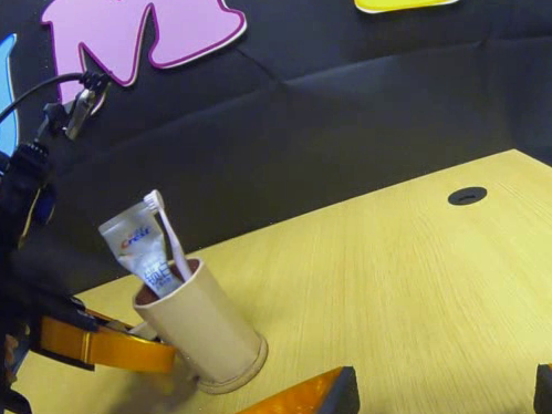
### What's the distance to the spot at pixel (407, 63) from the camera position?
45.9 cm.

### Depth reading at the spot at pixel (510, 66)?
42.8 cm.

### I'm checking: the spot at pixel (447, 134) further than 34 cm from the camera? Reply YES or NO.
YES.

